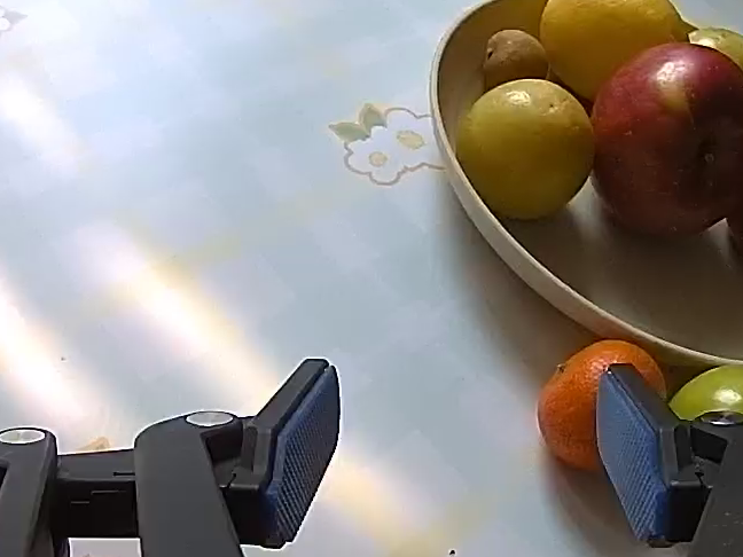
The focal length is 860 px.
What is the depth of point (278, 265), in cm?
25.9
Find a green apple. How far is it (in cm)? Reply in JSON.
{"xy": [737, 386], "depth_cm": 23.2}
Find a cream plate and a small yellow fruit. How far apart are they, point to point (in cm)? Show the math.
Cream plate: pixel (686, 299), depth: about 30.2 cm
Small yellow fruit: pixel (526, 139), depth: about 27.7 cm
Gap across the image: about 8.3 cm
Depth gap = 30.2 - 27.7 = 2.5 cm
Distance = sqrt(gap across the image^2 + depth gap^2) = sqrt(8.3^2 + 2.5^2) = 8.7 cm
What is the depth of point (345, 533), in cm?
20.7
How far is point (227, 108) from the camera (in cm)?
29.8
